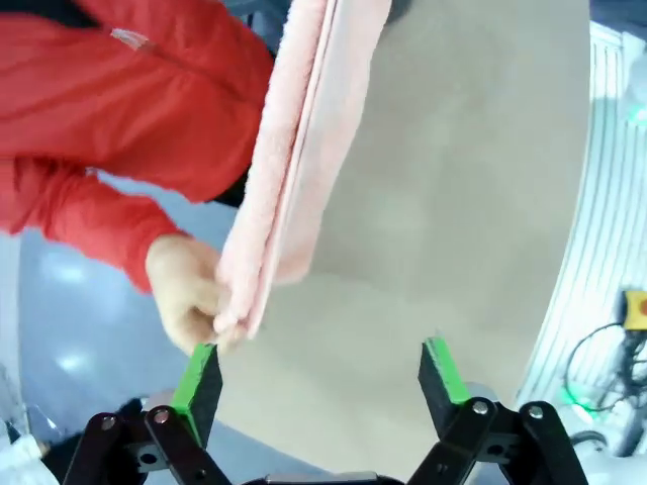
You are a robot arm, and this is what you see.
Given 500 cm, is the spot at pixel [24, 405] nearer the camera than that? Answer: yes
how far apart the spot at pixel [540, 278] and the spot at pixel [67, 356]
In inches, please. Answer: 113.5 in
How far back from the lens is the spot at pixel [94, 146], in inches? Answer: 16.3 in
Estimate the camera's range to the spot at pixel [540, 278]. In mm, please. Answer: 545 mm
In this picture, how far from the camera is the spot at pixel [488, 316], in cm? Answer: 57.4 cm
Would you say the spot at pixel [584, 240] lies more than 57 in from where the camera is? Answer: no
